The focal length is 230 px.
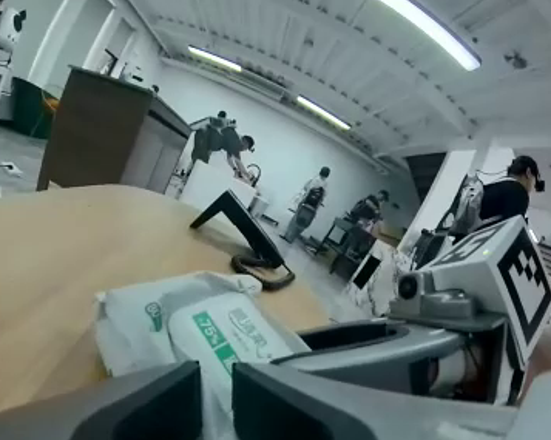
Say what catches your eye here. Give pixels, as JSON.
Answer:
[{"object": "thin wrapper", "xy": [209, 343]}]

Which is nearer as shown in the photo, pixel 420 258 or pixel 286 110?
pixel 420 258

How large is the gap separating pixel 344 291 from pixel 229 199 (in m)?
3.005

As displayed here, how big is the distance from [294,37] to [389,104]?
1.794 meters

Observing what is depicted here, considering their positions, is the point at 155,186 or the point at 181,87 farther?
the point at 181,87

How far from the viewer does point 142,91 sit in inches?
30.98

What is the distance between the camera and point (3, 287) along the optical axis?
0.088 m

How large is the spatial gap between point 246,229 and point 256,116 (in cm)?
507.7

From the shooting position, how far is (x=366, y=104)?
4100 mm

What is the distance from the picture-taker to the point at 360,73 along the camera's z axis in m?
3.340

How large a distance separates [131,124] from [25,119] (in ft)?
8.992

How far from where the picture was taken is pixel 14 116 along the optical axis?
1707 mm

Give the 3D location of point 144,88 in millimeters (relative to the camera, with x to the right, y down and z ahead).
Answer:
(-497, -554, 790)

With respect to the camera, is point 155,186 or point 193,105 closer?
point 155,186

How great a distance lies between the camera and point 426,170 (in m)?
4.299

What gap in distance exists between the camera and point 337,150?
5.233 m

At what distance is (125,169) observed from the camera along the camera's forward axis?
2.760 ft

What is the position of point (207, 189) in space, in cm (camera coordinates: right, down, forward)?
(-72.0, -34.6, 244.4)
